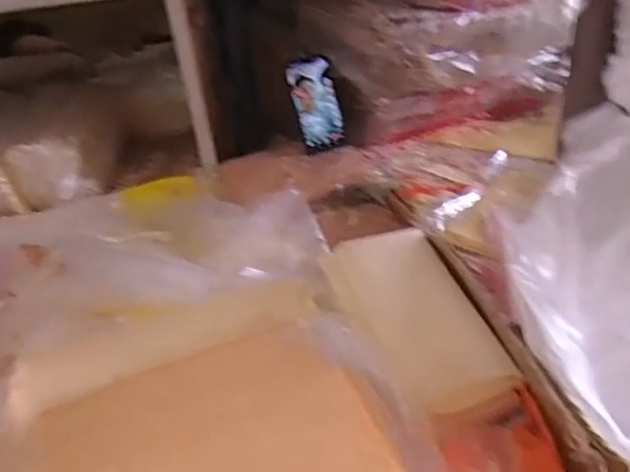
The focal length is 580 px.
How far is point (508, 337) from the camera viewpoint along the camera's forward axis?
566 millimetres

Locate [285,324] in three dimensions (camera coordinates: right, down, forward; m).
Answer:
(-0.032, 0.096, 0.633)

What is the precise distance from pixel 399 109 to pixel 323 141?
13.5cm

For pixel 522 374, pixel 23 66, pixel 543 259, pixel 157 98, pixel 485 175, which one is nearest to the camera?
pixel 543 259

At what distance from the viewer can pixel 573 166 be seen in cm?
40.0

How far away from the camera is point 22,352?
68.7cm

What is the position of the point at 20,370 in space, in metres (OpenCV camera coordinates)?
(-0.332, 0.152, 0.658)

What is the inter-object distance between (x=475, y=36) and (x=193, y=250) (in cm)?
53.9

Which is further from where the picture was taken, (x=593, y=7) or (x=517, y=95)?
(x=517, y=95)

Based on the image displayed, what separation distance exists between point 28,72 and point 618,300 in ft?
4.73

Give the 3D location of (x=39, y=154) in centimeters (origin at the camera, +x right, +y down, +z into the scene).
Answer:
(-44.0, -13.0, 93.5)

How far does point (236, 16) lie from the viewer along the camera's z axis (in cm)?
136.6

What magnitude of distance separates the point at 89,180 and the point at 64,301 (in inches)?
11.71

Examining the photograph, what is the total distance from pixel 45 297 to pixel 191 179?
0.31 meters

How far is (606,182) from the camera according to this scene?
39.7cm

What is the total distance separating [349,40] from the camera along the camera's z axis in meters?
0.92

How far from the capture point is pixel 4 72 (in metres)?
1.40

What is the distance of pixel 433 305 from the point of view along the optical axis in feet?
2.10

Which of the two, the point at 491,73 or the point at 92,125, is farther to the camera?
the point at 92,125

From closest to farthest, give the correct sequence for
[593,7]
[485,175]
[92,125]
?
[593,7] → [485,175] → [92,125]

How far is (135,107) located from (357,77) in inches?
19.69

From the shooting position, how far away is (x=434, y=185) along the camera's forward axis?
871 mm

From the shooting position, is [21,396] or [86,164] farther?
[86,164]
